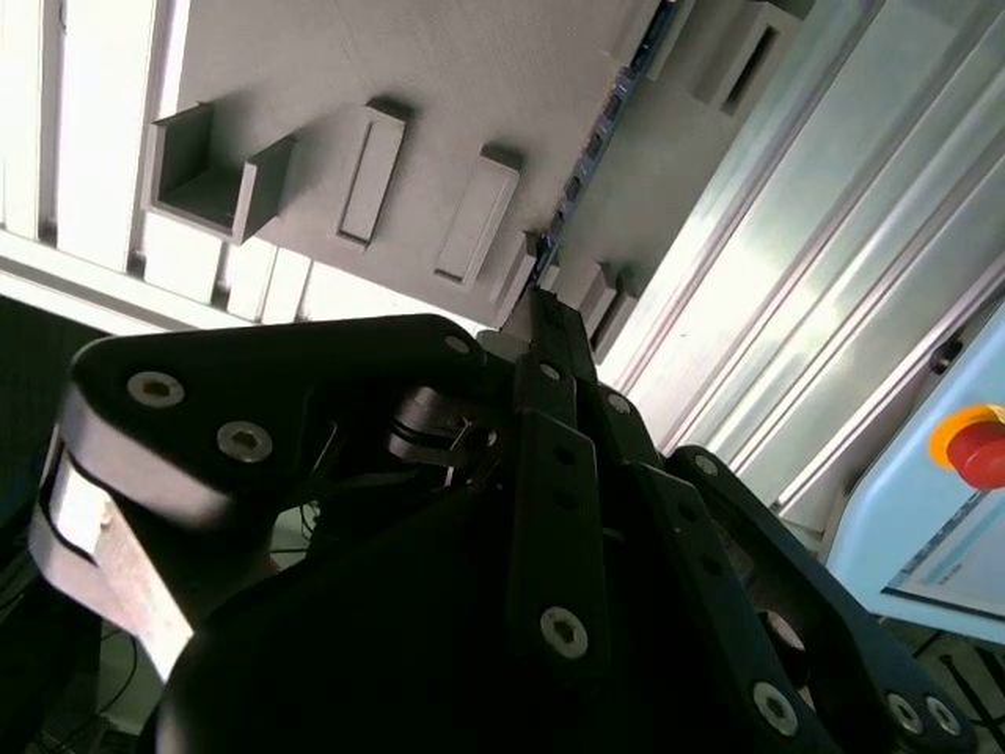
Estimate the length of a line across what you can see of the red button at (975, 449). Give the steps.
True span ≈ 2.7 cm
Edge pixels: (975, 424), (975, 487)
Apparent span = 487 − 424 = 63 px
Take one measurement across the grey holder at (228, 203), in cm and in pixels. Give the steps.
True span ≈ 5.1 cm
Edge pixels: (148, 144), (280, 198)
Apparent span = √((280 − 148)² + (198 − 144)²) = 143 px
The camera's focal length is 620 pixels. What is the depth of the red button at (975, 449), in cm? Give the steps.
Distance = focal length × true span / apparent span = 620 × 2.7 / 63 = 26.6 cm
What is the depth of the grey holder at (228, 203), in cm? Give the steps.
Distance = focal length × true span / apparent span = 620 × 5.1 / 143 = 22.1 cm
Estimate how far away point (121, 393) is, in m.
0.072
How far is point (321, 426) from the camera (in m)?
0.093
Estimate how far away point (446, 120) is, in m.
0.241
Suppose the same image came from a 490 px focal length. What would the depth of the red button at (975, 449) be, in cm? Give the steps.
Distance = focal length × true span / apparent span = 490 × 2.7 / 63 = 21.0 cm
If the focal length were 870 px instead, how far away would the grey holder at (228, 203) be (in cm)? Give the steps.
Distance = focal length × true span / apparent span = 870 × 5.1 / 143 = 31.0 cm
